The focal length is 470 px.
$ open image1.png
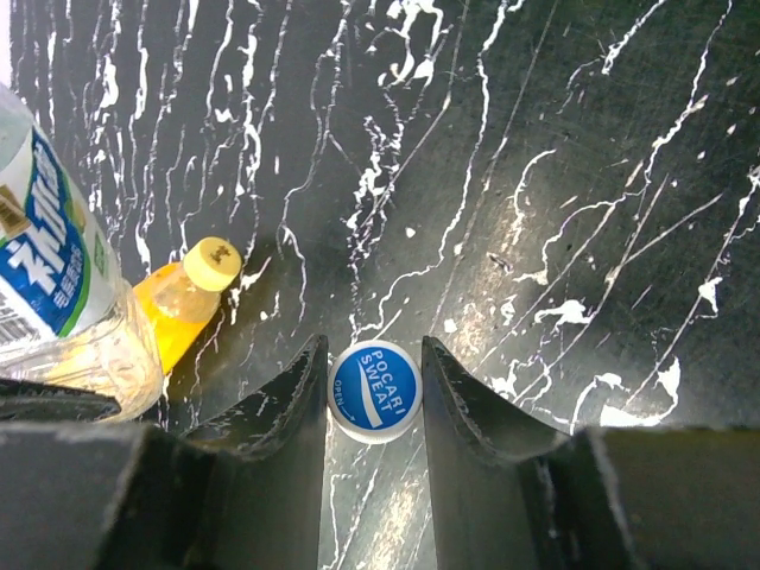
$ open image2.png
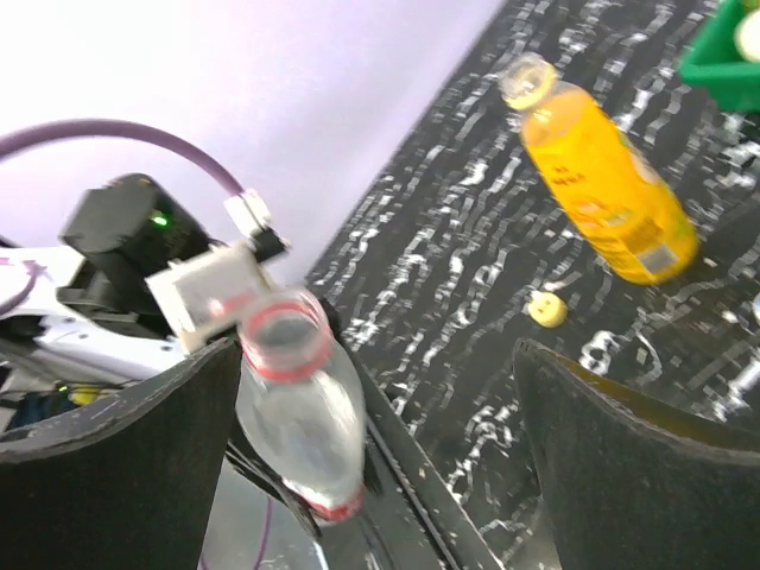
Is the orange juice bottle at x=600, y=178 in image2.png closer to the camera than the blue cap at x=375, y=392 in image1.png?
No.

